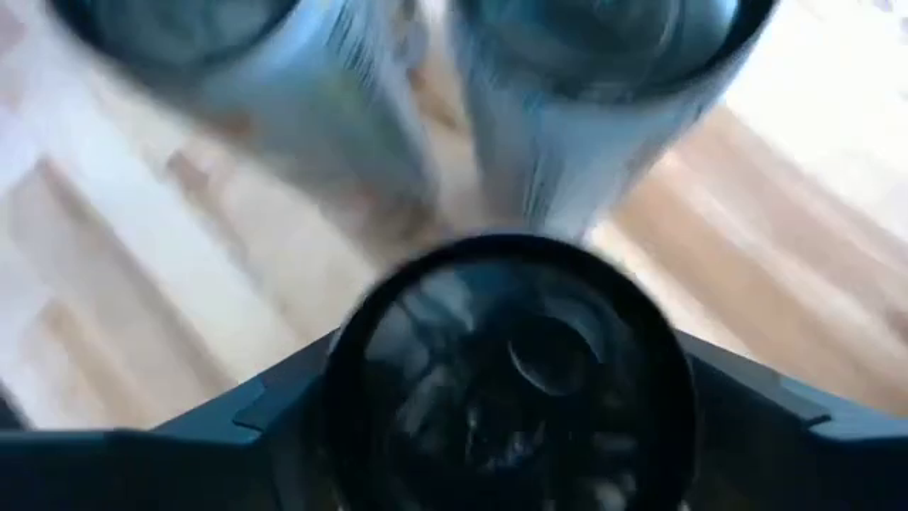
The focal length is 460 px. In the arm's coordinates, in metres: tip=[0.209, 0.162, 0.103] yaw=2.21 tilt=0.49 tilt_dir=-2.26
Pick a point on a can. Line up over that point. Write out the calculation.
Can: pixel (582, 107)
Spot straight below the gripper: (513, 321)
Error right in the picture ≈ 0.014 m
Error up in the picture ≈ 0.039 m
Picture right, in the arm's axes = (cos(yaw), sin(yaw)) = (cos(2.21), sin(2.21)) = (-0.597, 0.803)
Picture up, in the arm's axes = (-sin(yaw), cos(yaw)) = (-0.803, -0.597)
Move = error right · picture right + error up · picture up = 0.014 · (-0.597, 0.803) + 0.039 · (-0.803, -0.597) = (-0.040, -0.012) m
Goal = tip + move = (0.209, 0.162) + (-0.040, -0.012) = (0.169, 0.150) m
Distance to move = √((-0.040)² + (-0.012)²) = 0.042 m
Lined up before the move (within 0.02 m)? 0.042 ≥ 0.02, so no
